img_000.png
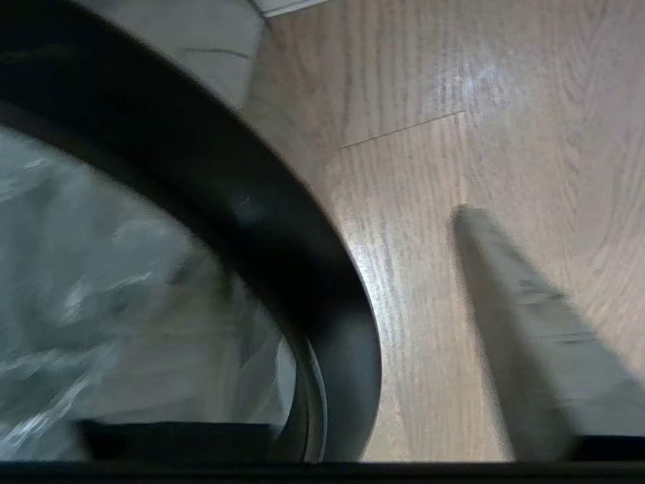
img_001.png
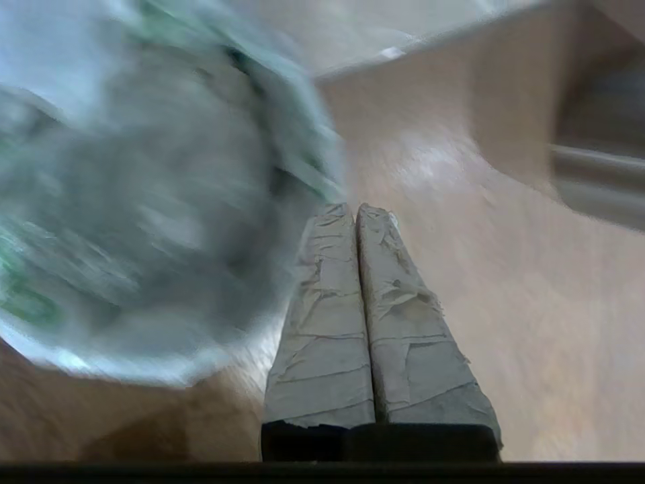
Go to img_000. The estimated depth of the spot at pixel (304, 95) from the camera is 38.9 cm.
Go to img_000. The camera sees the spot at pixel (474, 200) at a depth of 47.7 cm.
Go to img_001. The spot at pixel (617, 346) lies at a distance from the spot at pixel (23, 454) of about 90.5 cm.
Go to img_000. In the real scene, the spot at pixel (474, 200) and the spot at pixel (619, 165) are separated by 17.8 cm, point to point.
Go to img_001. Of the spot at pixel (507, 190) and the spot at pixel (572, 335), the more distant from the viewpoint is the spot at pixel (572, 335).
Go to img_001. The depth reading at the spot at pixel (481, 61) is 53.7 cm.
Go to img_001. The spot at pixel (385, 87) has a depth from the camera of 51.9 cm.
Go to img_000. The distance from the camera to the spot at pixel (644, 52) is 43.5 cm.
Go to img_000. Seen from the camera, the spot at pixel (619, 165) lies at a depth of 49.5 cm.
